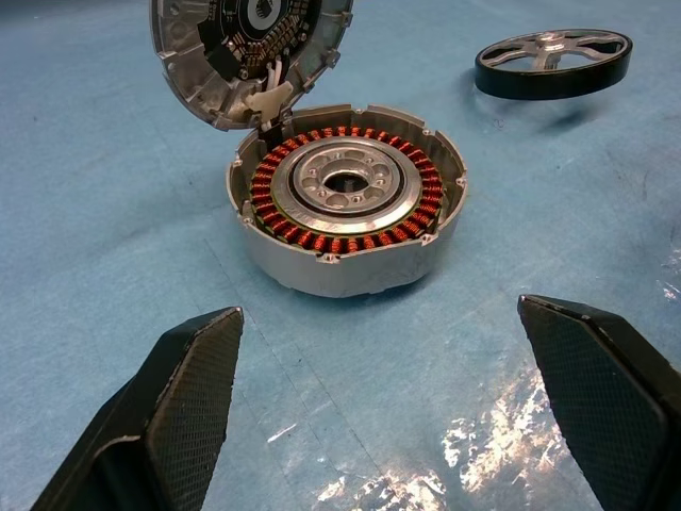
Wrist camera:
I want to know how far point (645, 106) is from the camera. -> Looks like 0.248 m.
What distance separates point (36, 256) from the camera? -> I'd say 0.177 m.
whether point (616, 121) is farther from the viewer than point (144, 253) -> yes
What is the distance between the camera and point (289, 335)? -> Point (289, 335) sits about 0.154 m away.
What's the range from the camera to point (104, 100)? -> Roughly 0.248 m from the viewpoint.
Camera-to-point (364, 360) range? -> Around 0.148 m.
